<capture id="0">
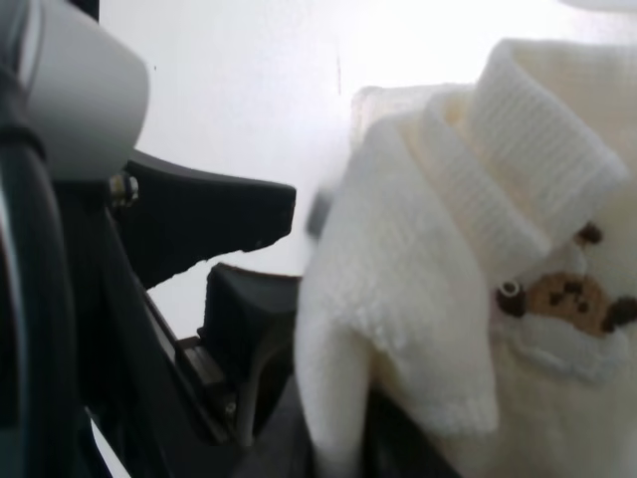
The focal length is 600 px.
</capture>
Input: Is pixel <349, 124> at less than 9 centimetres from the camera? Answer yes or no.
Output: no
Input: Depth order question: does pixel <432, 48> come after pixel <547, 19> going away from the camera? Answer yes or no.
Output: yes
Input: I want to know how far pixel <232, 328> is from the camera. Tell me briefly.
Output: From the viewpoint of this photo, pixel <232, 328> is 14.3 centimetres away.
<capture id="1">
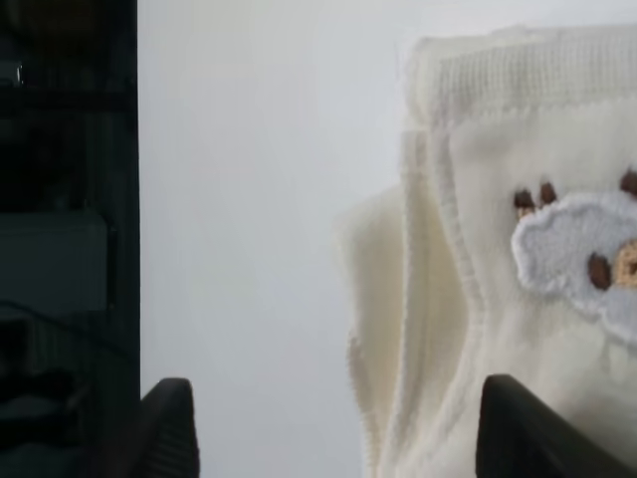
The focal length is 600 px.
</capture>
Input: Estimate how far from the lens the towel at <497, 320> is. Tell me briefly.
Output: From where the picture was taken, the towel at <497, 320> is about 13.9 centimetres away.
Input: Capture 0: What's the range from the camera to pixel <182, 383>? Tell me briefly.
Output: From the lens, pixel <182, 383> is about 13.3 centimetres away.
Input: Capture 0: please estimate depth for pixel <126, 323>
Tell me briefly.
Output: Pixel <126, 323> lies at roughly 13.2 centimetres from the camera.
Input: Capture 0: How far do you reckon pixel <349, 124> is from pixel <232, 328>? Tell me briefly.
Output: The distance of pixel <349, 124> from pixel <232, 328> is about 9.7 centimetres.
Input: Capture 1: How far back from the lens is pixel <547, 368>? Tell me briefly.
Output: The range from the camera to pixel <547, 368> is 12.8 centimetres.
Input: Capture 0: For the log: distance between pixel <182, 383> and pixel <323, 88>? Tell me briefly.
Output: The distance from pixel <182, 383> to pixel <323, 88> is 13.1 centimetres.
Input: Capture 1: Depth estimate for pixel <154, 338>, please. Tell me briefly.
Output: In camera coordinates, pixel <154, 338> has a depth of 49.8 centimetres.
